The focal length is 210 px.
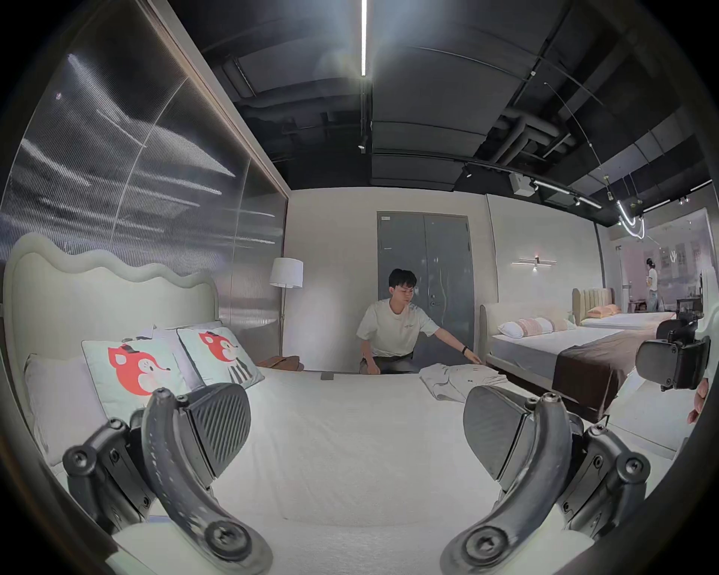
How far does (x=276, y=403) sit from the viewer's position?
2.695 ft

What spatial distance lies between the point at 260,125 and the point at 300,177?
1.16m

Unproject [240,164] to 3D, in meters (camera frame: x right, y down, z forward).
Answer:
(-1.213, -1.249, 1.712)

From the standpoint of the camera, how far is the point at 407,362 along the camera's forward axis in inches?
61.28

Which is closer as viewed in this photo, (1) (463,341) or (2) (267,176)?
(2) (267,176)

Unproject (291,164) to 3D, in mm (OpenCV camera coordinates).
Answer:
(-1180, -2111, 3164)

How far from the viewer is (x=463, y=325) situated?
9.355 feet

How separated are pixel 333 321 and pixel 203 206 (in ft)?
6.92

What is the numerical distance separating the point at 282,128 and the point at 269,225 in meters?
1.77

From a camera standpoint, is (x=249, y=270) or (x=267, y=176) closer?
(x=249, y=270)

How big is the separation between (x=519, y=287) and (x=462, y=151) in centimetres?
227.7

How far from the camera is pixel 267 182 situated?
2.37 m

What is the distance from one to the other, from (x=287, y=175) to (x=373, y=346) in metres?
3.09

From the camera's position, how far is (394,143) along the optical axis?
2085 millimetres

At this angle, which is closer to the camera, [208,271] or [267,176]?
[208,271]

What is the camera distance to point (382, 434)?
0.62 meters

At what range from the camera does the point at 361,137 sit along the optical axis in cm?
183.3

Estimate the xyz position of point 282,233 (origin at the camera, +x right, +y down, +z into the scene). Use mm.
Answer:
(-1152, -801, 2989)

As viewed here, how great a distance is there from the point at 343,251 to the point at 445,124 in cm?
208.6

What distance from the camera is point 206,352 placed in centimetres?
82.9

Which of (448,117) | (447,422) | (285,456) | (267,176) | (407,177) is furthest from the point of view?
(407,177)

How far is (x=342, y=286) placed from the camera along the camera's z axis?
2927 mm

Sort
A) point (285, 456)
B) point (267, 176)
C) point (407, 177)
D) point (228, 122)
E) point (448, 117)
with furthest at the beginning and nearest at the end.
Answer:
point (407, 177) > point (267, 176) > point (448, 117) > point (228, 122) > point (285, 456)
